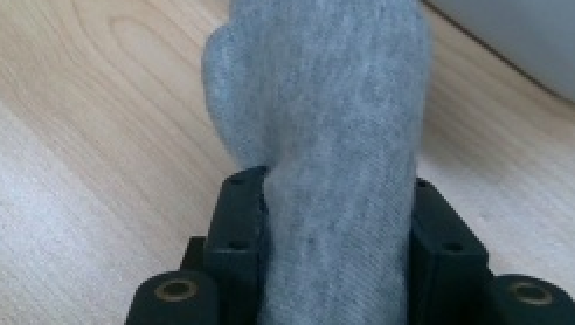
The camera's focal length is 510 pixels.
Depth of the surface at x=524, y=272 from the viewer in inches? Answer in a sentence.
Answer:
The range from the camera to the surface at x=524, y=272 is 6.3 inches.
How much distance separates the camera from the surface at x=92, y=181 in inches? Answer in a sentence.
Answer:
From the viewpoint of this photo, the surface at x=92, y=181 is 6.6 inches away.
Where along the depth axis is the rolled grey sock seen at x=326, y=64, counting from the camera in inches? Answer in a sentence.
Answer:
Relative to the camera, the rolled grey sock seen at x=326, y=64 sits at a depth of 3.1 inches.
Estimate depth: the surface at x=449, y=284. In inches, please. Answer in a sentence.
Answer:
The distance between the lens and the surface at x=449, y=284 is 2.9 inches.
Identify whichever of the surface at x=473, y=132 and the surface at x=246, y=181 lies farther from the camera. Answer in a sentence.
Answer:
Between the surface at x=473, y=132 and the surface at x=246, y=181, the more distant from the lens is the surface at x=473, y=132.
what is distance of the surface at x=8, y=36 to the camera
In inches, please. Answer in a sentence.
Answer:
In this image, the depth of the surface at x=8, y=36 is roughly 7.0 inches.
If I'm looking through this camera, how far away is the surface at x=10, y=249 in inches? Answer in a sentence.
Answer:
The image puts the surface at x=10, y=249 at a depth of 6.4 inches.
